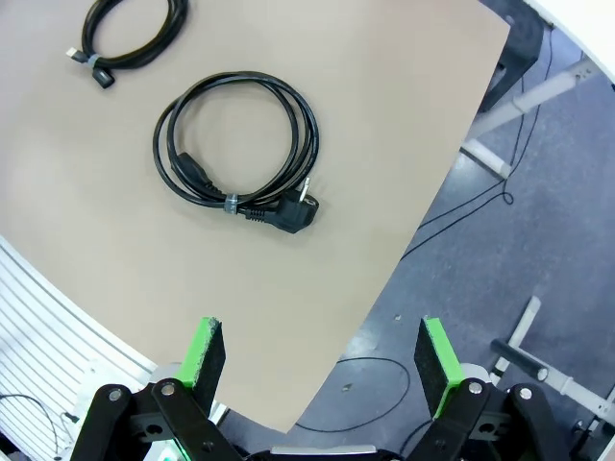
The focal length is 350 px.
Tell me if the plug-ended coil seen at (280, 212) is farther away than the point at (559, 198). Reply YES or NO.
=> NO.
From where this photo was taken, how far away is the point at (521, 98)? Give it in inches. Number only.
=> 29.6
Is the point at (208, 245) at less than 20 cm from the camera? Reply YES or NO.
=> NO.
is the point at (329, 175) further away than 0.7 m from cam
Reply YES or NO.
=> NO.
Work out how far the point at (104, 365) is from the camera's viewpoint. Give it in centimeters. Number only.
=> 49.0
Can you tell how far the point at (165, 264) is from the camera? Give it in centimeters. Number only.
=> 34.9
